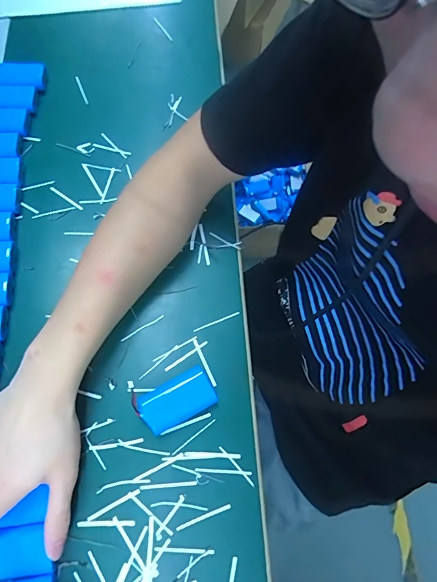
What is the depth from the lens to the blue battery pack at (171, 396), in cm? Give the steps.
Edge pixels: (142, 420), (211, 382)
Actual size across the line of sight ~ 7.4 cm
Size in the image = sqrt((211 - 142)**2 + (420 - 382)**2) = 79 px
Focal length ~ 380 px
Distance = focal length * actual size / size in the image = 380 * 7.4 / 79 = 35.6 cm
